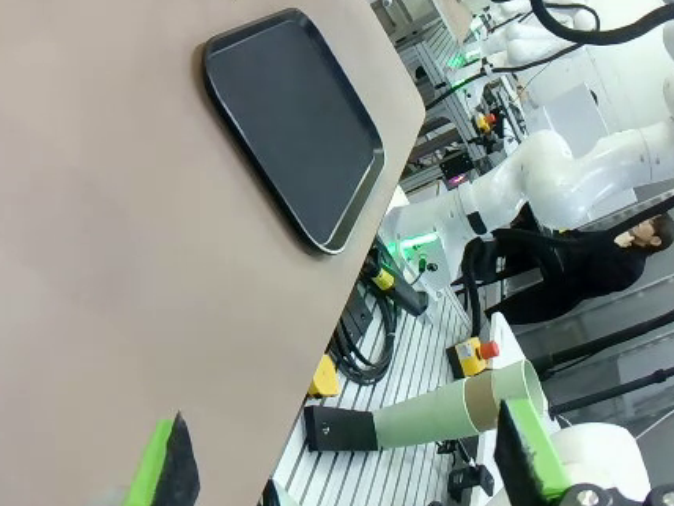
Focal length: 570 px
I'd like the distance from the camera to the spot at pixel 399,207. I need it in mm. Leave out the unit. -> 1175
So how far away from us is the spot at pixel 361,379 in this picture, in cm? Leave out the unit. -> 85.5
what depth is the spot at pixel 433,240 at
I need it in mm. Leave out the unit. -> 1120
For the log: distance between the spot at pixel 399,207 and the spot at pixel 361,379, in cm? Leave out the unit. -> 44.0
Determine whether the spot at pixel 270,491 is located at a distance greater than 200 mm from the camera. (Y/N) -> Y.
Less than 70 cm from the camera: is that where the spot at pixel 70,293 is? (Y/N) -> Y.
